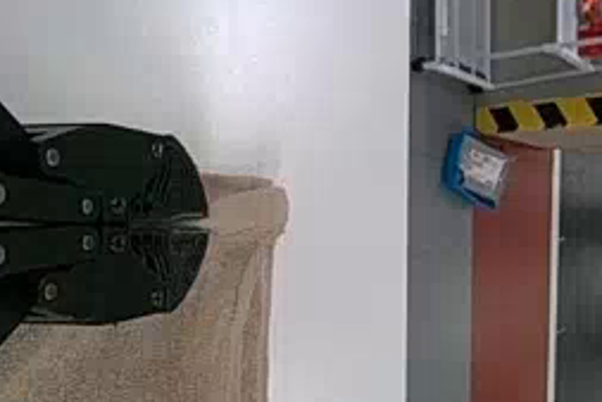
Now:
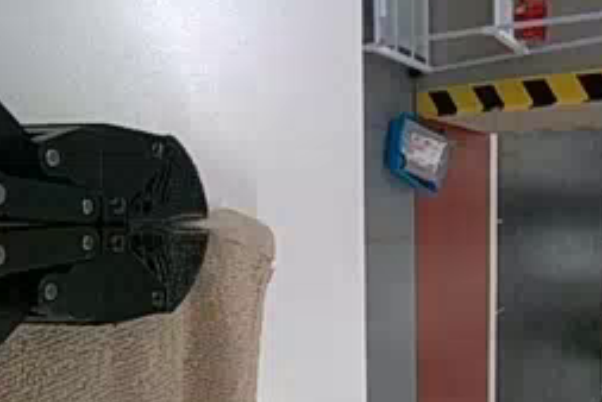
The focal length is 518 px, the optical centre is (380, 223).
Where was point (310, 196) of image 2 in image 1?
[353, 231]
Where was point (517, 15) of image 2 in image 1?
[581, 32]
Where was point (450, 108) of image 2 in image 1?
[511, 124]
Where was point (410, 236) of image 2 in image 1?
[467, 253]
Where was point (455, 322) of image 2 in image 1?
[512, 341]
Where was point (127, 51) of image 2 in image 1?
[189, 109]
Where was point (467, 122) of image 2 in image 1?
[529, 138]
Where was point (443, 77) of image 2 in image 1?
[505, 94]
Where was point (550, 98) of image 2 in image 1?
out of view
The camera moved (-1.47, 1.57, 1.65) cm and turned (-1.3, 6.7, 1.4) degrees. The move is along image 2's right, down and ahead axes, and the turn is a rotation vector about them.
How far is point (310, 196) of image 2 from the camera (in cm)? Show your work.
Same point in image 1: (353, 231)
Lens distortion: small
With the camera's turn undone = (353, 231) rotated by (1.3, -6.7, -1.4) degrees = (292, 221)
Disparity in y = 221 − 196 = 25 px
Pixels from centre = 221 − 223 = -2 px
Depth = (focal length × move down − pixels from centre × move ahead) ÷ disparity = (518 × 1.57 − (-2) × 1.65) ÷ 25 = (813.26 − (-3.3)) ÷ 25 = 816.56 ÷ 25 = 32.7 cm
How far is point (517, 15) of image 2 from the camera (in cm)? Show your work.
Same point in image 1: (581, 32)
Lens distortion: small
With the camera's turn undone = (581, 32) rotated by (1.3, -6.7, -1.4) degrees = (511, 22)
Disparity in y = 22 − 15 = 7 px, too small to triangulate
Estimated depth ≈ 162.5 cm
